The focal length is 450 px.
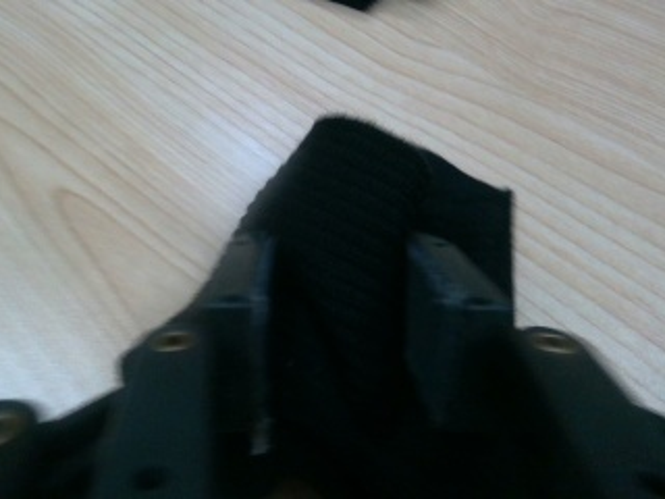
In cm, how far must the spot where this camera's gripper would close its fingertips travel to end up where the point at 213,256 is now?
3.3

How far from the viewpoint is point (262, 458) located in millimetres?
81

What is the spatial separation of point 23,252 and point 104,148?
0.040 meters

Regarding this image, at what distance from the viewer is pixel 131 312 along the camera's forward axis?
0.113 meters

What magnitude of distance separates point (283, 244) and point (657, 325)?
3.97 inches

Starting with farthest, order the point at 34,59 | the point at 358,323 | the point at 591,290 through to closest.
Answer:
the point at 34,59
the point at 591,290
the point at 358,323

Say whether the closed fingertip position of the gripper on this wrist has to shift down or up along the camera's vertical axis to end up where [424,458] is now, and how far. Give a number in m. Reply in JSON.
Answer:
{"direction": "down", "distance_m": 0.031}

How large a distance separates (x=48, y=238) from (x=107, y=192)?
21 millimetres

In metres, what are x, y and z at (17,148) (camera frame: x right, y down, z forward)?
(-0.100, -0.032, 0.133)

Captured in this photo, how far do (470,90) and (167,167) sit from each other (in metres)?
0.105

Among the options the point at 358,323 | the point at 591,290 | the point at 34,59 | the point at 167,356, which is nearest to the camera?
the point at 167,356

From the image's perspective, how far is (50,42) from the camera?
15.6 cm

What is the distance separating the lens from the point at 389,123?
149mm

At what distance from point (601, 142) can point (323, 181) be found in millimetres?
104

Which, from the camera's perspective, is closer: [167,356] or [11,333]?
[167,356]

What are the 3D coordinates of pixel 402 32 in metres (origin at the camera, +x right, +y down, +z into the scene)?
(0.025, -0.081, 0.170)

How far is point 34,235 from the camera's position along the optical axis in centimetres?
12.1

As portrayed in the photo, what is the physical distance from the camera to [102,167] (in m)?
0.133

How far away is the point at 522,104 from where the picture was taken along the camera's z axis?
0.157 m

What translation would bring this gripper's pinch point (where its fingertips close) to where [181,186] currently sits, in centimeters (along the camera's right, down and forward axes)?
(-4.3, -2.5, 1.9)

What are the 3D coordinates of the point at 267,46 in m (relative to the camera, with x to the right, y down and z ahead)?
(-0.024, -0.074, 0.162)

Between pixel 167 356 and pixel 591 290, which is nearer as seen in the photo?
pixel 167 356

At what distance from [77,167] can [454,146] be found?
0.386 feet

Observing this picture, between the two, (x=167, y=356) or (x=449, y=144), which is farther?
(x=449, y=144)

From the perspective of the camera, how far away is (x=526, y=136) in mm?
151

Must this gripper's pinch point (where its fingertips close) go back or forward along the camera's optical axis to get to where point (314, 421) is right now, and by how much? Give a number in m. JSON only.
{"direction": "back", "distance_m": 0.028}

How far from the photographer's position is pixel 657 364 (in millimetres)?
120
